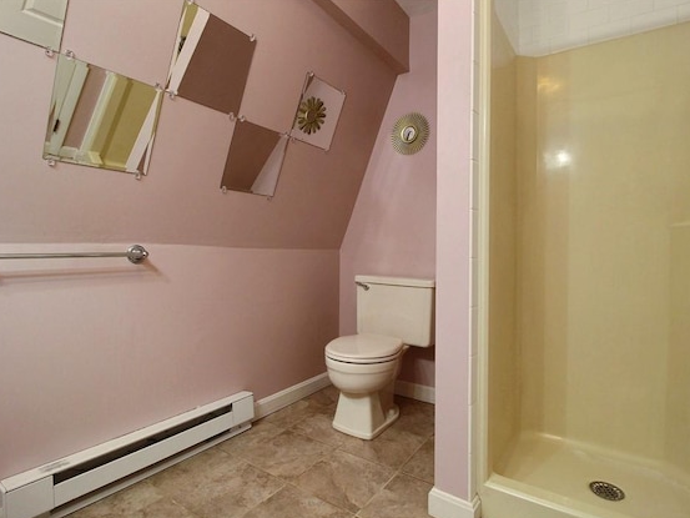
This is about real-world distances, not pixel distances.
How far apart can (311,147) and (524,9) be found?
3.88 feet

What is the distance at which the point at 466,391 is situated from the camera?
1.24m

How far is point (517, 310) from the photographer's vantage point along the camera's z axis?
173cm

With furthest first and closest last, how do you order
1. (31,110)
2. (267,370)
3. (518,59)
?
(267,370) → (518,59) → (31,110)

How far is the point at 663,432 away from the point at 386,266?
1494 mm

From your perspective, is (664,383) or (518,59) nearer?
(664,383)

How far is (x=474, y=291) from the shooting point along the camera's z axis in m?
1.24

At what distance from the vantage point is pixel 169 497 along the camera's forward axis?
1415 millimetres

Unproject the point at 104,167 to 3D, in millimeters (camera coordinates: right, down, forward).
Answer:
(-846, -320, 1369)

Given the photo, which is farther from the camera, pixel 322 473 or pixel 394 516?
pixel 322 473

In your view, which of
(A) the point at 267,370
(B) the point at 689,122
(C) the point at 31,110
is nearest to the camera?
(C) the point at 31,110

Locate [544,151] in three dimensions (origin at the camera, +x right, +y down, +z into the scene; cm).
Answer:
(89, -48, 168)

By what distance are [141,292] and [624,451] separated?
2059mm

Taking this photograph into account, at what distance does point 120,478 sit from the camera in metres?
1.45

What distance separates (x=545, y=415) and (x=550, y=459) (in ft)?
0.68

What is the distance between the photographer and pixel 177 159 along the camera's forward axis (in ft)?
5.07

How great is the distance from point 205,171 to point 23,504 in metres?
1.29

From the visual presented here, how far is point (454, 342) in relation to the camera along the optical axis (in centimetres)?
126

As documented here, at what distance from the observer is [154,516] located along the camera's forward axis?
51.9 inches

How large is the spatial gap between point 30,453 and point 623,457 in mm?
2179

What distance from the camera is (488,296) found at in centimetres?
128

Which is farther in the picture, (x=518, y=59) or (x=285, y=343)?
(x=285, y=343)

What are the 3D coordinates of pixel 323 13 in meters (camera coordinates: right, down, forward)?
(-0.09, -1.10, 1.72)
